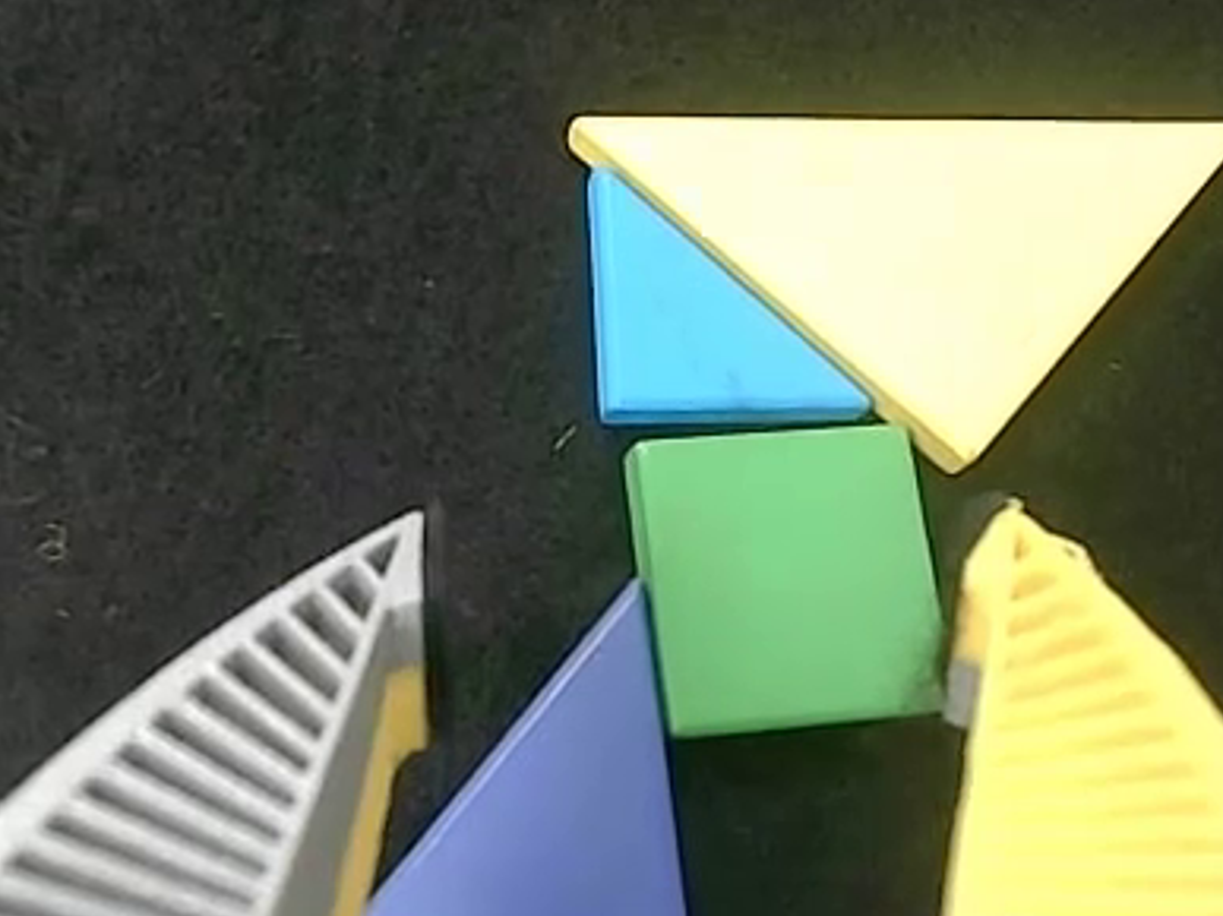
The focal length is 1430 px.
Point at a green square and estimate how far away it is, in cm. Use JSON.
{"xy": [785, 579], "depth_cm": 17.3}
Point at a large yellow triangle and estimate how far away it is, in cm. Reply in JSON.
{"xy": [930, 241], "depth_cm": 19.2}
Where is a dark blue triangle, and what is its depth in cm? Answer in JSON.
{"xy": [535, 876], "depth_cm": 15.8}
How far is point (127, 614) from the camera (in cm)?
17.3
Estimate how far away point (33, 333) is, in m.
0.184
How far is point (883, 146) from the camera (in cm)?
19.6
